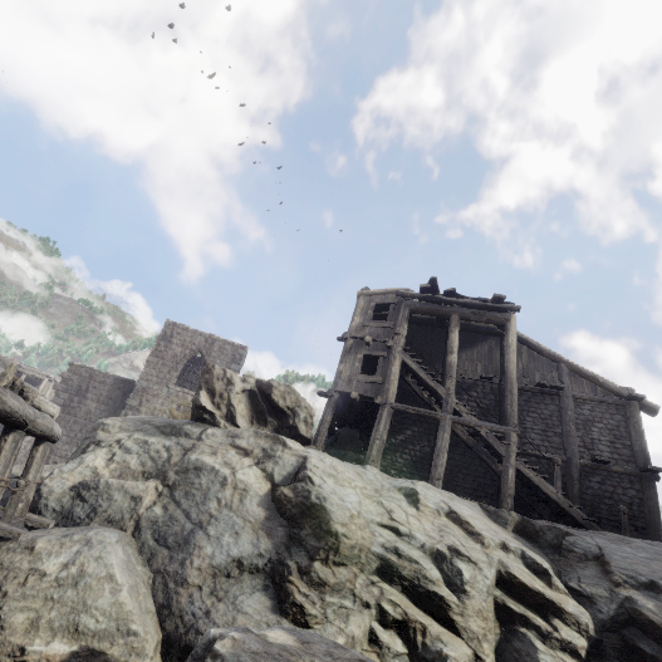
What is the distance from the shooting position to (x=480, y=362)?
19428 mm

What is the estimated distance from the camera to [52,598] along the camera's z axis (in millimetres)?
6804

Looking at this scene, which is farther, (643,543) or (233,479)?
(643,543)

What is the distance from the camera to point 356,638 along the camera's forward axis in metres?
7.76

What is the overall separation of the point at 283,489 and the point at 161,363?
1947 cm

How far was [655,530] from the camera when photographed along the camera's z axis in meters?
15.2

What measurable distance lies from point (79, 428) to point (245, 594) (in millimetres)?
21744

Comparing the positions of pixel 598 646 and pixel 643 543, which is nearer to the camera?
pixel 598 646

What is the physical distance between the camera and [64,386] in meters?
24.9

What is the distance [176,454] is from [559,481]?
12826 millimetres

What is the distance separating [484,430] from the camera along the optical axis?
15559 millimetres

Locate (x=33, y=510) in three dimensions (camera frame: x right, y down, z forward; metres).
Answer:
(-8.21, 4.96, 10.50)

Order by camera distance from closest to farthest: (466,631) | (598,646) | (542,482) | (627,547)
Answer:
(466,631) < (598,646) < (627,547) < (542,482)

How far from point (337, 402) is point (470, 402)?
19.9 feet

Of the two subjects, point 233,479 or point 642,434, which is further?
point 642,434

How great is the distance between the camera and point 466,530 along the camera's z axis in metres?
10.4

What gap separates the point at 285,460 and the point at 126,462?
5.05 metres

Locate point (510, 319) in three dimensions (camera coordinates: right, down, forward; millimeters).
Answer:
(7626, -460, 17859)

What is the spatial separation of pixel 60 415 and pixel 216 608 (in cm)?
2242

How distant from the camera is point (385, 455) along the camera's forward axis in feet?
58.1

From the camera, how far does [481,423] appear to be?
1572cm

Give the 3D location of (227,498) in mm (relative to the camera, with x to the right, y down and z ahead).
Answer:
(-2588, 4165, 9834)

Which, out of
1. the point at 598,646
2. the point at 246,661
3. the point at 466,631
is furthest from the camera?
the point at 598,646
